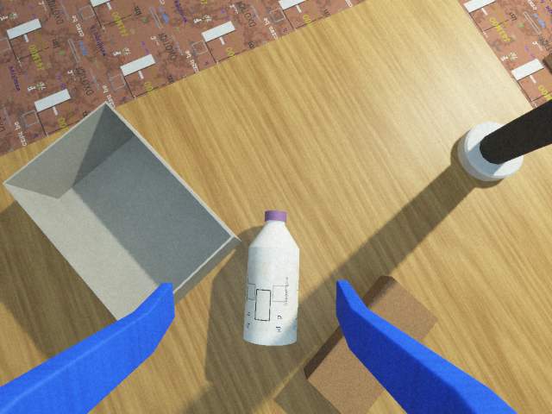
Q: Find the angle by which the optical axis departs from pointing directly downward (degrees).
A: 11
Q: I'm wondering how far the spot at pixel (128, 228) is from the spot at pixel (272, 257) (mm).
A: 225
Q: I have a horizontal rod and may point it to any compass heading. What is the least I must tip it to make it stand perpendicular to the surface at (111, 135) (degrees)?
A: 0
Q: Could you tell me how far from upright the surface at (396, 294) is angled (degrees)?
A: 90
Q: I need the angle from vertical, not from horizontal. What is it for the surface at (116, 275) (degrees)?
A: 0
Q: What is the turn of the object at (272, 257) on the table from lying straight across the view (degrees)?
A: 87
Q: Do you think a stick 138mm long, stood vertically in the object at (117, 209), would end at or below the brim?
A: No.
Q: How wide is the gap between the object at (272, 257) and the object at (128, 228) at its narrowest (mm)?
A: 16
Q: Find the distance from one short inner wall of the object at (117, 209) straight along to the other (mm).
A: 232
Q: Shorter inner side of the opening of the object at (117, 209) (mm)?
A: 149
